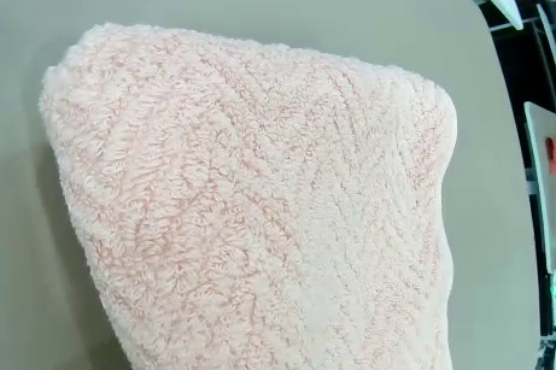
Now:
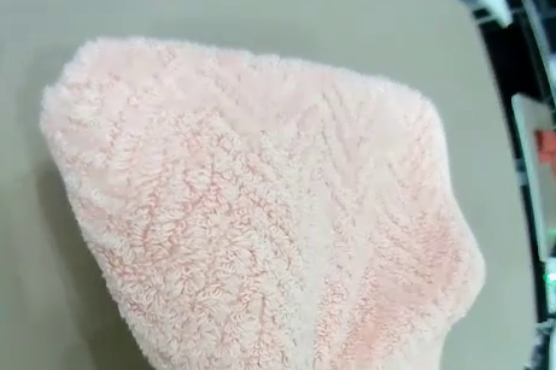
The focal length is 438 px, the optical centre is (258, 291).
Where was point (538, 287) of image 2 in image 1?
[544, 299]
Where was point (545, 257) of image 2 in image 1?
[552, 268]
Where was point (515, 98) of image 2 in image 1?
[527, 105]
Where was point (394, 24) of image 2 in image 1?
[400, 14]
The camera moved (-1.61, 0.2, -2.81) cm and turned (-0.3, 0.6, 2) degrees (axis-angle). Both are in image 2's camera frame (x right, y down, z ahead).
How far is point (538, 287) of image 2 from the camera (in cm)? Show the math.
Match in image 1: (544, 299)
Lens distortion: too large to triangulate
Depth ≈ 137.2 cm
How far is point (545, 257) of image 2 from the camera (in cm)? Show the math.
Match in image 1: (552, 268)
Lens distortion: too large to triangulate
Depth ≈ 131.7 cm
